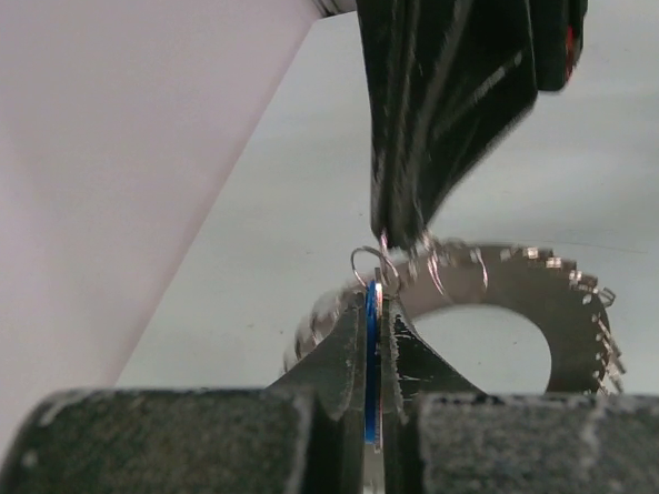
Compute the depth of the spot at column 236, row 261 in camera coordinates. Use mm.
around 676 mm
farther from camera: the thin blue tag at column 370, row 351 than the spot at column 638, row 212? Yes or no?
no
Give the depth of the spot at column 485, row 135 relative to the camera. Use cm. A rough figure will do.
around 17 cm
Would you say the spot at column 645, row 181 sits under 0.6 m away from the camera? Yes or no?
yes
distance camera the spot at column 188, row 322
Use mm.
around 665 mm
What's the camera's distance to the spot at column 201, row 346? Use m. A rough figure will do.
around 0.63 m
